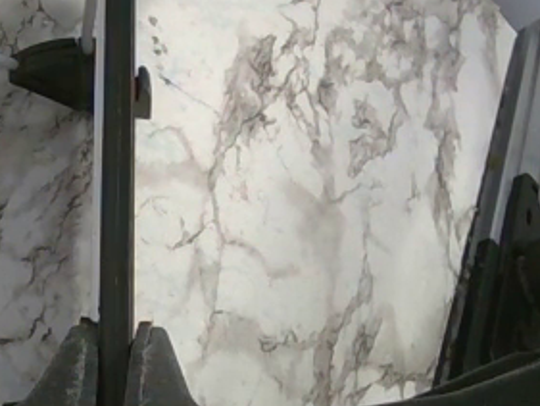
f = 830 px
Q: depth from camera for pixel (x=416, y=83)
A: 0.639m
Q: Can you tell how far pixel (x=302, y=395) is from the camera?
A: 0.437m
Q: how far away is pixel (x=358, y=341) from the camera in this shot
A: 0.486m
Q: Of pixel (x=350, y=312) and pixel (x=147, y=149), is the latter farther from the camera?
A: nope
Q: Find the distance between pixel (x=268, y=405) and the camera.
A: 0.417m
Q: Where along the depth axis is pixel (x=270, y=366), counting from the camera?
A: 0.427m
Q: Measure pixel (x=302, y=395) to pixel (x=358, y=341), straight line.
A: 0.063m
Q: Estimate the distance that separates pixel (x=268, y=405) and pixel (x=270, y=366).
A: 0.020m
